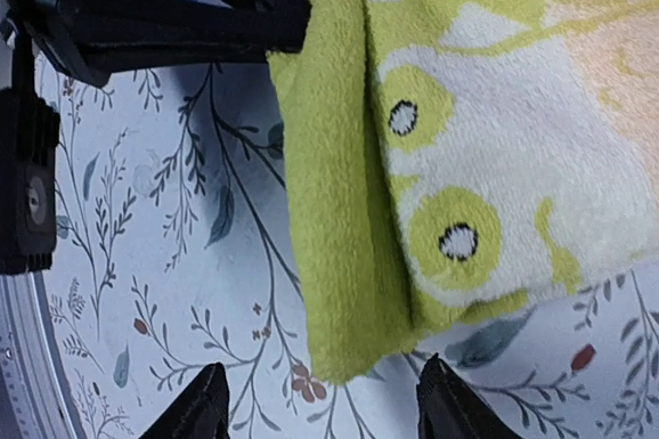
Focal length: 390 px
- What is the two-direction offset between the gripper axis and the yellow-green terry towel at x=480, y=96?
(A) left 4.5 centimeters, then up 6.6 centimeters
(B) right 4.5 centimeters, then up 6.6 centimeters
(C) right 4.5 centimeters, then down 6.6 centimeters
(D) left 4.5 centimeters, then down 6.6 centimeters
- B
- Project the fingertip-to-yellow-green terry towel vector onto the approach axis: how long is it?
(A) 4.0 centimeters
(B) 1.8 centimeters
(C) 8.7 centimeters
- A
